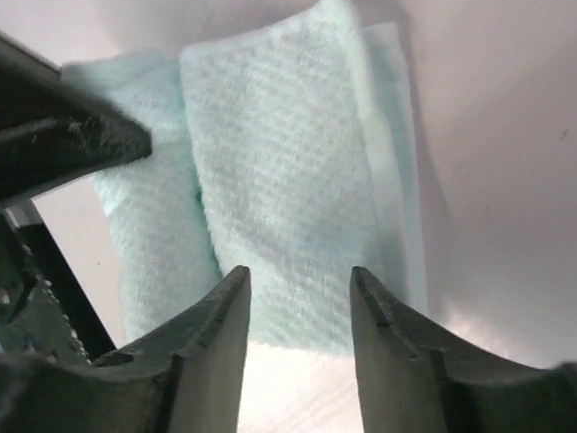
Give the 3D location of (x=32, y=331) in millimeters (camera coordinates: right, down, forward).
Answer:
(-199, 90, 340)

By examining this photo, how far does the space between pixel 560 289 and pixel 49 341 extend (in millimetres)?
339

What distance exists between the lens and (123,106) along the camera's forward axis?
0.17m

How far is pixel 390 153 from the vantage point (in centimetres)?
14.0

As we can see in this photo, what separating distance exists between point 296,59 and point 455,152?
63mm

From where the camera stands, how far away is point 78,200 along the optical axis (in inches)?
10.88

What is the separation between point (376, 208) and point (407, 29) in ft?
0.19

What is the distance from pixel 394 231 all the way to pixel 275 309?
5.6 cm

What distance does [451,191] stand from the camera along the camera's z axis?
0.14m

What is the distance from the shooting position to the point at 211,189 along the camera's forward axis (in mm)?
173

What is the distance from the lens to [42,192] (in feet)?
0.53

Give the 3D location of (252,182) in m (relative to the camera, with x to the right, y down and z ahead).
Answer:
(-0.014, -0.013, 0.165)

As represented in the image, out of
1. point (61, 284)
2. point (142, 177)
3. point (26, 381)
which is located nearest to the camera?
point (26, 381)

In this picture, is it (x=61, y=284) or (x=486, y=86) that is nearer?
(x=486, y=86)

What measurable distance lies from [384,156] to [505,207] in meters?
0.04

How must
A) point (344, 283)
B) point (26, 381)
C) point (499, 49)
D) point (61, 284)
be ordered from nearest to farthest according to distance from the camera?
1. point (26, 381)
2. point (499, 49)
3. point (344, 283)
4. point (61, 284)

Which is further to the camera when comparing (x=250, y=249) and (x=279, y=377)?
(x=279, y=377)

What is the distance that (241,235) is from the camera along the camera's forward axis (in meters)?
0.17

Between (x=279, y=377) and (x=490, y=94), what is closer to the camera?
(x=490, y=94)

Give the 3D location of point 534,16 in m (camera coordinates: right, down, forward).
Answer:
(0.068, -0.056, 0.117)

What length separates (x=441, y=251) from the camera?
0.471 ft

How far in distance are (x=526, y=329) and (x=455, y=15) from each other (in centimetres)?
10.0

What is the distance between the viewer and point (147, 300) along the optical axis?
0.18 m
